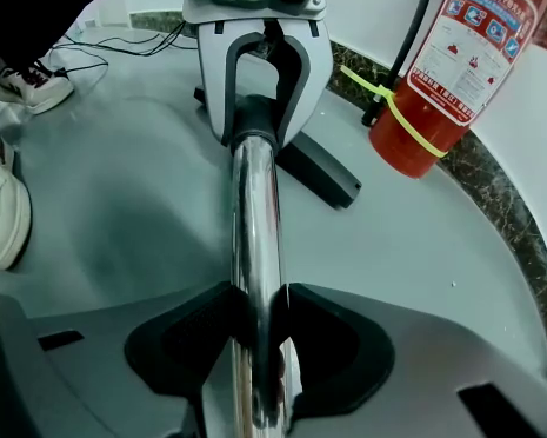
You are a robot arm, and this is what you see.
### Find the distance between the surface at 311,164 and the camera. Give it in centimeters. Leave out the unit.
17.9

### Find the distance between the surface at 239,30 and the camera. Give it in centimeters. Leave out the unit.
8.3

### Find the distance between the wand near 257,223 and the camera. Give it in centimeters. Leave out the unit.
10.9

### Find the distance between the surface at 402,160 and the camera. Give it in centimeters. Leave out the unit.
24.2

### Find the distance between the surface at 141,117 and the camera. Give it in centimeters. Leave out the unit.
20.0

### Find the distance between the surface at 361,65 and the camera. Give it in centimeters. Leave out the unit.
25.8

